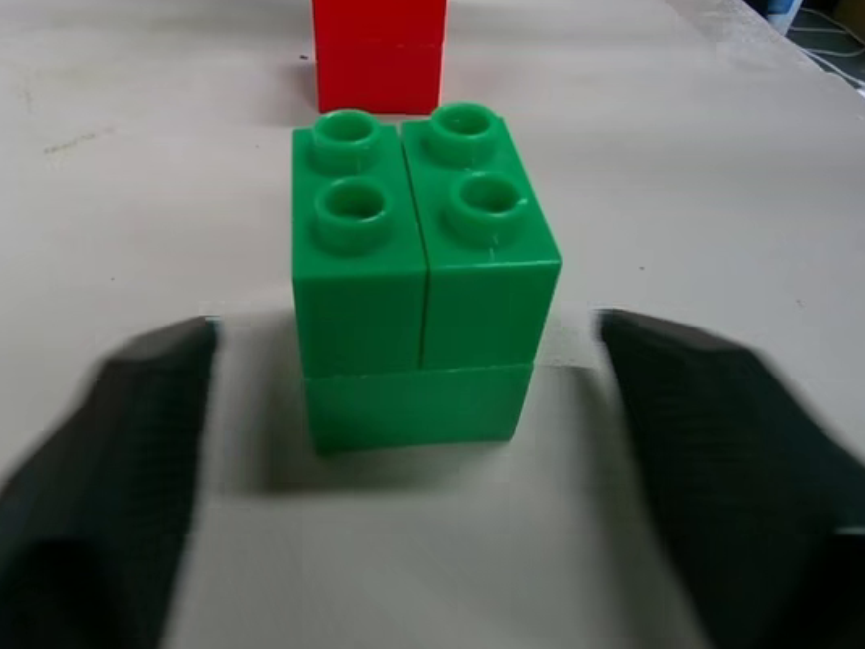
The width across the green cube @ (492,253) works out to 1.7 centimetres.
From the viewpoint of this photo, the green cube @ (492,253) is 7.9 centimetres away.
